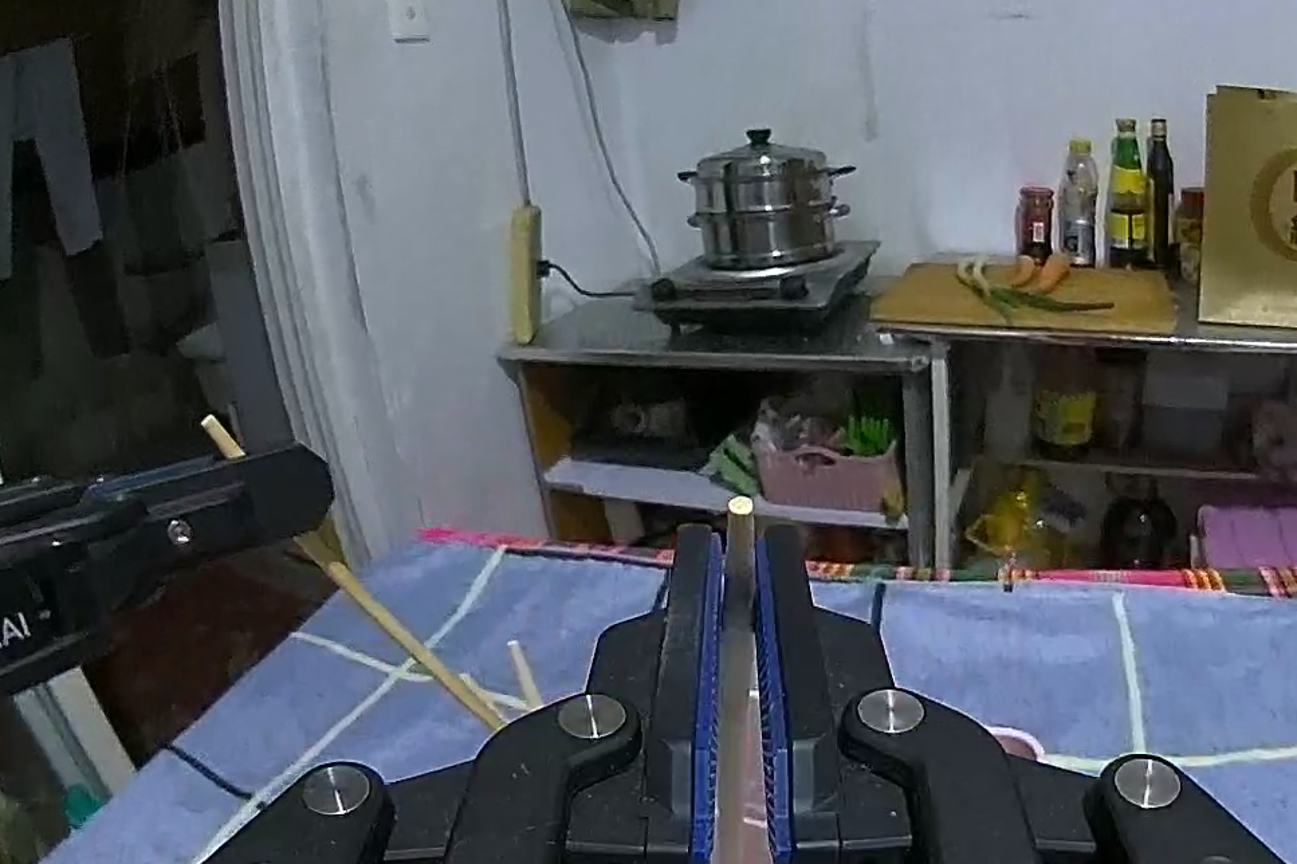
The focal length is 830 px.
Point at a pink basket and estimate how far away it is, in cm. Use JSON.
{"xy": [812, 475], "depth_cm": 127.2}
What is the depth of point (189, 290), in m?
2.76
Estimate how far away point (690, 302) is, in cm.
129.5
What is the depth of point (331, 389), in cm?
117.9
